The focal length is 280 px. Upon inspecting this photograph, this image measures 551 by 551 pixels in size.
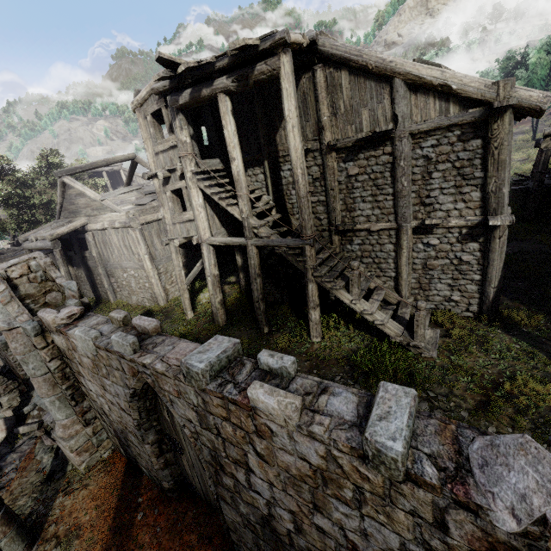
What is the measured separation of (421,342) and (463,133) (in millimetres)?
6115

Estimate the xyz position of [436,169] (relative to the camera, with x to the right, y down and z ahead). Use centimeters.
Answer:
(488, -321, 833)

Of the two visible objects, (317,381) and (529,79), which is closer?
(317,381)

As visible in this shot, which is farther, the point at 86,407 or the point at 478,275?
the point at 478,275

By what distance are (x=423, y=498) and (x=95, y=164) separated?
21.2m

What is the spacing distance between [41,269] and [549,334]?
14.2m

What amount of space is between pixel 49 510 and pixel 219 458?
6.24 meters

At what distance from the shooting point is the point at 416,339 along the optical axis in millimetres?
8359

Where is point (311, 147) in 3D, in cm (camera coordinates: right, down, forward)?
(129, -461, 993)

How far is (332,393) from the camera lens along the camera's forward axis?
3.26m

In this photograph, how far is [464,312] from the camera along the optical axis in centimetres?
950

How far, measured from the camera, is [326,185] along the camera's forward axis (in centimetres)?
1014

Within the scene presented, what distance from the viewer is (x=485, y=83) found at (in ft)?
23.2

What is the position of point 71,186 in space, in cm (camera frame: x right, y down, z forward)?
(-1197, -522, 1612)

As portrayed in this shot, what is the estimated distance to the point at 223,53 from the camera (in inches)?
307

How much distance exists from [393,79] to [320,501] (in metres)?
10.1

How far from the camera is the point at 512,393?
263 inches

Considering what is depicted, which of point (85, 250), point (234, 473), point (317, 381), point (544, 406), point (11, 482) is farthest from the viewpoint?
point (85, 250)

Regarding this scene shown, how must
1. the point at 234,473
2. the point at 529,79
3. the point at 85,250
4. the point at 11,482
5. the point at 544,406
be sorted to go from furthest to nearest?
the point at 529,79 > the point at 85,250 > the point at 11,482 > the point at 544,406 > the point at 234,473

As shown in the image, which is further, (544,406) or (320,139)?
(320,139)

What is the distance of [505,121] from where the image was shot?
7.12m

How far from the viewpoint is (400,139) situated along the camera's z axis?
841cm

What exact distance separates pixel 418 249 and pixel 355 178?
3268mm
